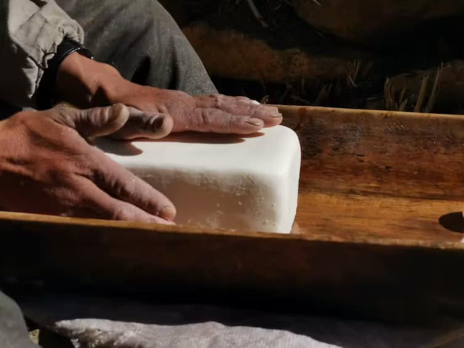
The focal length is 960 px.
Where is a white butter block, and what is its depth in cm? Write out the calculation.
Position in the image: (221, 176)
Opposite edges: (100, 146), (297, 189)
Apparent span = sqrt((297 - 100)^2 + (189 - 146)^2) = 202 px
True span: about 16.5 cm
Distance from the camera = focal length * true span / apparent span = 960 * 16.5 / 202 = 78.4 cm
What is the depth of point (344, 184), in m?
0.94
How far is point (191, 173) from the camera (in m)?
0.78
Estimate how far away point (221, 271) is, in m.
0.72
